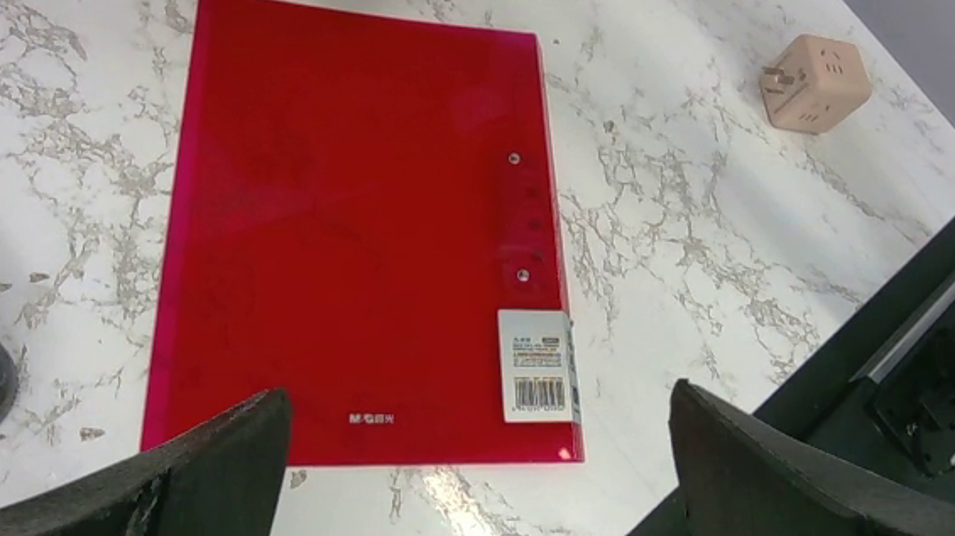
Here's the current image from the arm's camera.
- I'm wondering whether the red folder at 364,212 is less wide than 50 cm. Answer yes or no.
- Yes
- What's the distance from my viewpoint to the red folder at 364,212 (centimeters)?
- It's about 41.3 cm away.
